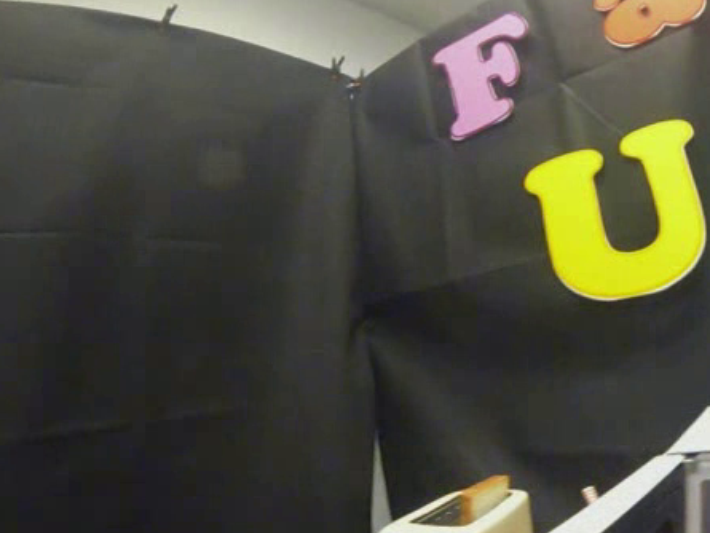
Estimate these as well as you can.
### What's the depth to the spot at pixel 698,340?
60.3 cm

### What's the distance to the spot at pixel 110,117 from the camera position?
95.7 cm

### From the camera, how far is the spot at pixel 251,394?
93.0 cm

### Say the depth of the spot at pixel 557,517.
71.8 cm

